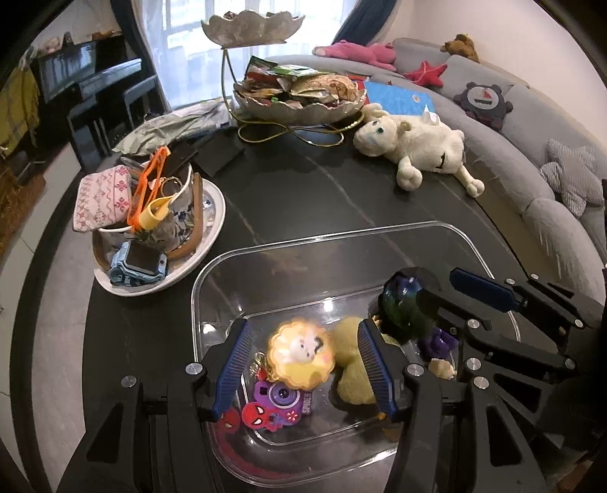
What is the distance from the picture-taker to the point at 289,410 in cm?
16.1

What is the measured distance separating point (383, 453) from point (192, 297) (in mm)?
212

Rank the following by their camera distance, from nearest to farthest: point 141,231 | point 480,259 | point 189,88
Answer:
point 480,259, point 141,231, point 189,88

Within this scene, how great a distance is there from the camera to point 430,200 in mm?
364

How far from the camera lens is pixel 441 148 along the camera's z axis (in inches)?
14.89

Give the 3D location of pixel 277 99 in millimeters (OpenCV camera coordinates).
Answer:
(-50, -304, 356)

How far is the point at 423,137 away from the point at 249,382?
479 millimetres

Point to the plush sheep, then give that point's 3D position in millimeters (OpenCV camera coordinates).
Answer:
(417, 148), at (218, -221, 372)

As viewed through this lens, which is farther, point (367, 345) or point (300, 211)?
point (300, 211)

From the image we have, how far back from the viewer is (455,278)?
14.7 cm

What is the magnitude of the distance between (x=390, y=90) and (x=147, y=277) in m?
0.65

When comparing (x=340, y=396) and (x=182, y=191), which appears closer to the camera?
(x=340, y=396)

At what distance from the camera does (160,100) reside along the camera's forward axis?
1.56 meters

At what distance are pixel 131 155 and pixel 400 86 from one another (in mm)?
1486

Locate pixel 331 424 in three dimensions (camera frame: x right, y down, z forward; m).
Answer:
(0.024, 0.143, 0.172)

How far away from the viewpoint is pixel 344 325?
0.19 metres

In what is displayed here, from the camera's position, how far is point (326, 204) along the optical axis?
1.090 ft

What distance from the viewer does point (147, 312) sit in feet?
0.72
